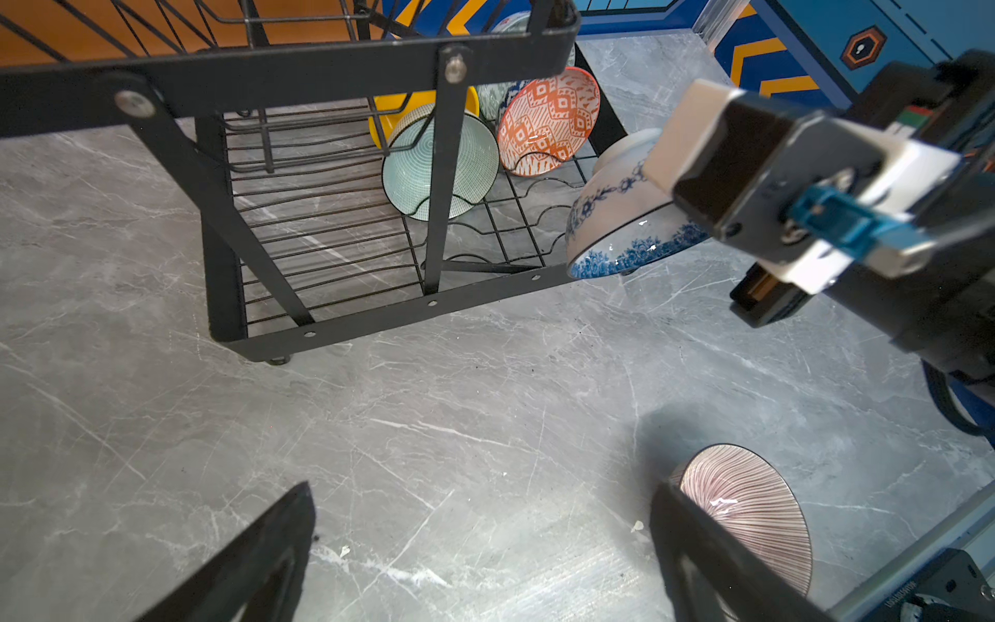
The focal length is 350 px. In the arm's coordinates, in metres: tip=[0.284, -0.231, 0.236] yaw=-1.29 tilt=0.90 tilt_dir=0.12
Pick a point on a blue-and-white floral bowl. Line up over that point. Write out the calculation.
Blue-and-white floral bowl: at (623, 214)
Going straight down, the gripper lands at: (432, 481)
Gap right in the image ≈ 0.077 m
Gap up in the image ≈ 0.117 m
Image right, in the arm's axes = (cos(yaw), sin(yaw)) = (cos(-1.29), sin(-1.29)) = (0.277, -0.961)
Image up, in the arm's axes = (-sin(yaw), cos(yaw)) = (0.961, 0.277)
Move = gap right × image right + gap up × image up = 0.077 × (0.277, -0.961) + 0.117 × (0.961, 0.277) = (0.134, -0.042) m
Target = tip + move = (0.284, -0.231) + (0.134, -0.042) = (0.418, -0.273) m
Length of the move = √(0.134² + (-0.042)²) = 0.140 m
Lined up to begin with (within 0.02 m)? 0.140 ≥ 0.02, so no
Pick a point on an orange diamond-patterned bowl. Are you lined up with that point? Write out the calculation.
Orange diamond-patterned bowl: at (547, 122)
Going straight down, the gripper lands at: (432, 481)
Gap right in the image ≈ 0.114 m
Gap up in the image ≈ 0.360 m
Image right, in the arm's axes = (cos(yaw), sin(yaw)) = (cos(-1.29), sin(-1.29)) = (0.277, -0.961)
Image up, in the arm's axes = (-sin(yaw), cos(yaw)) = (0.961, 0.277)
Move = gap right × image right + gap up × image up = 0.114 × (0.277, -0.961) + 0.360 × (0.961, 0.277) = (0.378, -0.010) m
Target = tip + move = (0.284, -0.231) + (0.378, -0.010) = (0.662, -0.241) m
Length of the move = √(0.378² + (-0.010)²) = 0.378 m
Lined up (within 0.02 m)? 0.378 ≥ 0.02, so no
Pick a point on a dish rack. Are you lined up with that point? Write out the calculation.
Dish rack: at (323, 268)
Going straight down, the gripper lands at: (432, 481)
Gap right in the image ≈ -0.114 m
Gap up in the image ≈ 0.178 m
Image right, in the arm's axes = (cos(yaw), sin(yaw)) = (cos(-1.29), sin(-1.29)) = (0.277, -0.961)
Image up, in the arm's axes = (-sin(yaw), cos(yaw)) = (0.961, 0.277)
Move = gap right × image right + gap up × image up = -0.114 × (0.277, -0.961) + 0.178 × (0.961, 0.277) = (0.139, 0.159) m
Target = tip + move = (0.284, -0.231) + (0.139, 0.159) = (0.423, -0.072) m
Length of the move = √(0.139² + 0.159²) = 0.211 m
Lined up (within 0.02 m)? 0.211 ≥ 0.02, so no
